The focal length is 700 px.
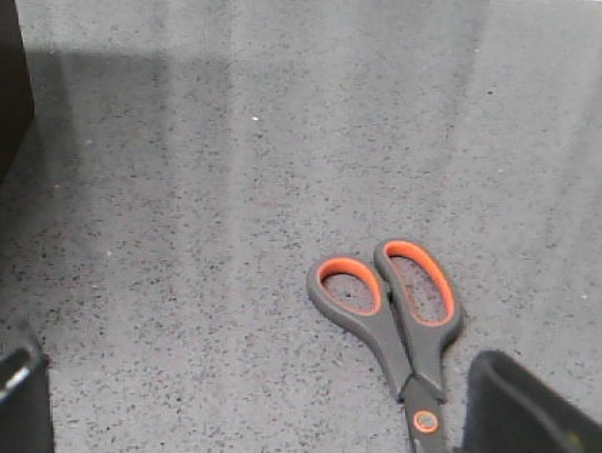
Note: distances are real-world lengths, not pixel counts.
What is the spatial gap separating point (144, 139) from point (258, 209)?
10.7cm

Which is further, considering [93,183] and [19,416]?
[93,183]

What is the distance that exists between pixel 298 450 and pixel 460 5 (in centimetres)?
51.1

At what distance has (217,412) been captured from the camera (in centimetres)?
31.7

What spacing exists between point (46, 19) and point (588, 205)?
461mm

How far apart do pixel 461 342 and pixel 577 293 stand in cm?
8.0

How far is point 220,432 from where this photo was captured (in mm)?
310

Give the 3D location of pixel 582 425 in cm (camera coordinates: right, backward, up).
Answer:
(3.5, -9.2, -2.5)

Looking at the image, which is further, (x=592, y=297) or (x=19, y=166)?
(x=19, y=166)

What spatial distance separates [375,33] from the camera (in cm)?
62.5

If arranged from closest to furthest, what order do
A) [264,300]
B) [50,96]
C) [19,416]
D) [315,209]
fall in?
1. [19,416]
2. [264,300]
3. [315,209]
4. [50,96]

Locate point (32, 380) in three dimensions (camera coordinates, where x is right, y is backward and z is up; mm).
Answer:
(-38, -98, -22)

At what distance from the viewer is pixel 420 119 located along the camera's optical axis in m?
0.522

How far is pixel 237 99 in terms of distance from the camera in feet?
1.723

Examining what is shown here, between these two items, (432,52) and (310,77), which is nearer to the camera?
(310,77)

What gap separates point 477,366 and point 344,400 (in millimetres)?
226

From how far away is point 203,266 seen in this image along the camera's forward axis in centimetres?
38.7

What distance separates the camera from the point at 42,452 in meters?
0.098

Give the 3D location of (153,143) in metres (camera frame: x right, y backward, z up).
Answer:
(-0.101, -0.473, 0.057)

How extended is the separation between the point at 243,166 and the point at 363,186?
0.262 feet

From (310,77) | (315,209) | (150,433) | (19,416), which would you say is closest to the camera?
(19,416)

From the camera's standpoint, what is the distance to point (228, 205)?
1.406 ft

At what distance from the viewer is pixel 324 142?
0.490 meters
